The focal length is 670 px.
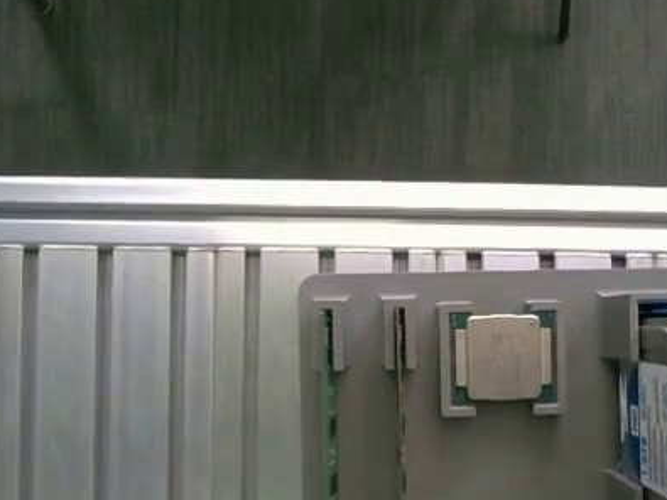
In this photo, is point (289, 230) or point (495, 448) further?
point (289, 230)

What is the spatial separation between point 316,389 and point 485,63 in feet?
3.349

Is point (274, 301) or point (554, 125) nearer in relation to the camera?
point (274, 301)

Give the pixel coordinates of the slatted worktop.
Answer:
(93, 455)

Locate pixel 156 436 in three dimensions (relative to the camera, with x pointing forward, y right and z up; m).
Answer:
(0.357, -0.094, -0.100)

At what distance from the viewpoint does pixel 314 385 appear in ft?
1.147

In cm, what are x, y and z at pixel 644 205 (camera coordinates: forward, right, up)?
(35.5, 17.1, 2.5)

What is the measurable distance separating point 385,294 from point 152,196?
0.448 feet

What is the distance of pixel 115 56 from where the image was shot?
126.2 cm

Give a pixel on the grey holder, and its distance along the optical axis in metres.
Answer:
(446, 472), 0.337 metres

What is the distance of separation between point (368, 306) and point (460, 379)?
6.1cm

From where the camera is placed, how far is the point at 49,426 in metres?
0.360

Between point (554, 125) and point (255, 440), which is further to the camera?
point (554, 125)

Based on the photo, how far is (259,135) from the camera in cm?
123.2

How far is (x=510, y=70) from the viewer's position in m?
1.232

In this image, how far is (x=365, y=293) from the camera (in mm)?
352

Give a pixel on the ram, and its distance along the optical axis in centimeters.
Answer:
(399,404), 33.6 centimeters

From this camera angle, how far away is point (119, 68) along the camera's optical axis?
1.259m

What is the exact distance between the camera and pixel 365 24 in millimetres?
1253

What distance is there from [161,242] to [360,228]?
0.107 m
